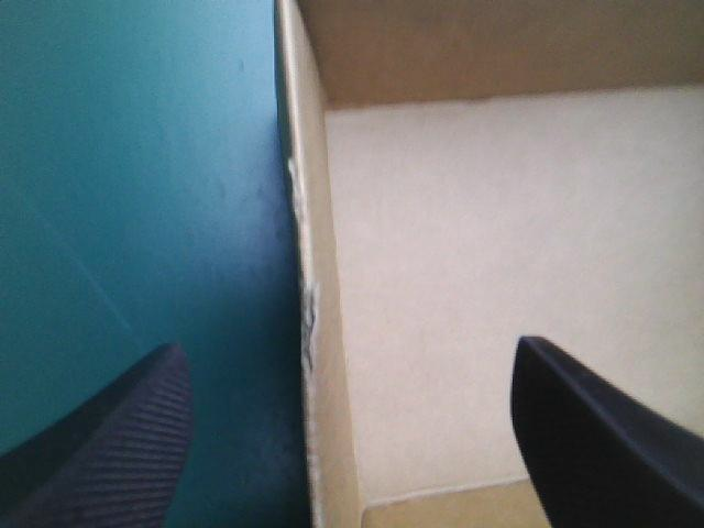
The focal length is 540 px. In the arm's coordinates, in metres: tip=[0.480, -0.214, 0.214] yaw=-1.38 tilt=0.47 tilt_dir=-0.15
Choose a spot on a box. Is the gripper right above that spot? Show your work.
Box: at (495, 158)
Going straight down, the gripper lands at: (303, 326)
Offset right in the image ≈ 0.097 m
Offset up in the image ≈ 0.080 m
Image right, in the arm's axes = (cos(yaw), sin(yaw)) = (cos(-1.38), sin(-1.38)) = (0.190, -0.982)
Image up, in the arm's axes = (-sin(yaw), cos(yaw)) = (0.982, 0.190)
Move = offset right × image right + offset up × image up = 0.097 × (0.190, -0.982) + 0.080 × (0.982, 0.190) = (0.097, -0.080) m
Goal = tip + move = (0.480, -0.214) + (0.097, -0.080) = (0.577, -0.294) m
Distance to move = √(0.097² + (-0.080)²) = 0.126 m
Lined up (within 0.02 m)? 0.126 ≥ 0.02, so no
